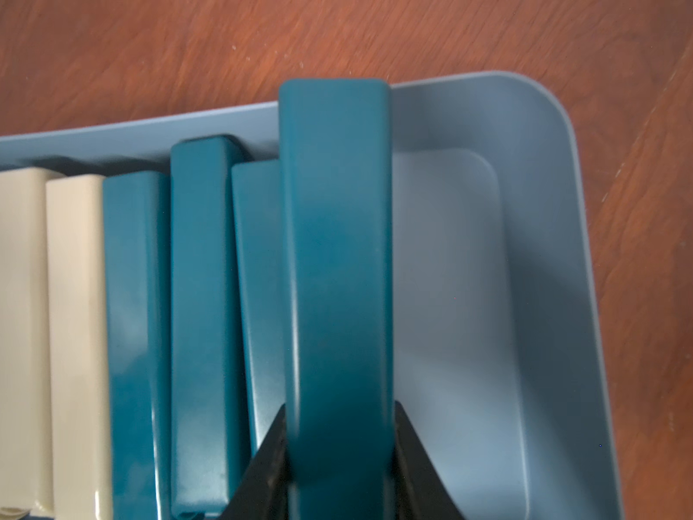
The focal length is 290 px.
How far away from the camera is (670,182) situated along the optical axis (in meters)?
0.134

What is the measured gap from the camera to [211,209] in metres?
0.119

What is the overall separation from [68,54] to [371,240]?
9.19 inches

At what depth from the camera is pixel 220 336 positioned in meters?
0.113

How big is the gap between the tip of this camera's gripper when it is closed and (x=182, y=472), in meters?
0.069

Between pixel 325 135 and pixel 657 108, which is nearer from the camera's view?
pixel 325 135

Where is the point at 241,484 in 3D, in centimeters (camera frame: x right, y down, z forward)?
(-2.4, 4.7, 6.7)

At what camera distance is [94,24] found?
0.176 m

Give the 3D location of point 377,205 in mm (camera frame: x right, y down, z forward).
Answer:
(8, -12, 69)

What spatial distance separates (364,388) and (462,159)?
116 mm

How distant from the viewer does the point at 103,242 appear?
125mm

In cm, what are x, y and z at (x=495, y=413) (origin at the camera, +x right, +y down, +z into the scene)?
(6.7, 6.5, 13.1)

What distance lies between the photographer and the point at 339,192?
0.069m

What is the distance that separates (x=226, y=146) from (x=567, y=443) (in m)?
0.174

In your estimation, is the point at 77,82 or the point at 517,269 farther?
the point at 77,82

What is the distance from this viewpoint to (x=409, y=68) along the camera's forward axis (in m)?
0.151

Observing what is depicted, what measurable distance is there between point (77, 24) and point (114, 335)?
0.612 ft

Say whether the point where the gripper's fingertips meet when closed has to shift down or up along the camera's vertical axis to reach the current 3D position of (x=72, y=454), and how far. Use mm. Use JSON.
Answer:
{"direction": "down", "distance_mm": 23}

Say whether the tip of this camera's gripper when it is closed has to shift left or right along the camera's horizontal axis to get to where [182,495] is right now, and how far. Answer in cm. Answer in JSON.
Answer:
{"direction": "left", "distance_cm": 6.2}

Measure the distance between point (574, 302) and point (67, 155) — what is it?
21.9cm

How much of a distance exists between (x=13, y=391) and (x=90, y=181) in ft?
0.290

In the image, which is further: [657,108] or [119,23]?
[119,23]

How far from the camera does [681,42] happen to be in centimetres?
13.9

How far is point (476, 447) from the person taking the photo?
13.1 cm

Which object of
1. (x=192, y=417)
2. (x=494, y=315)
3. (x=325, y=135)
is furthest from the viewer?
(x=494, y=315)

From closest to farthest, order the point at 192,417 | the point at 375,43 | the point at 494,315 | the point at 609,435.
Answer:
the point at 609,435 → the point at 192,417 → the point at 494,315 → the point at 375,43

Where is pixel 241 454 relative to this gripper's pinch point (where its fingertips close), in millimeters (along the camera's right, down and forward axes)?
(-41, 19, 16)
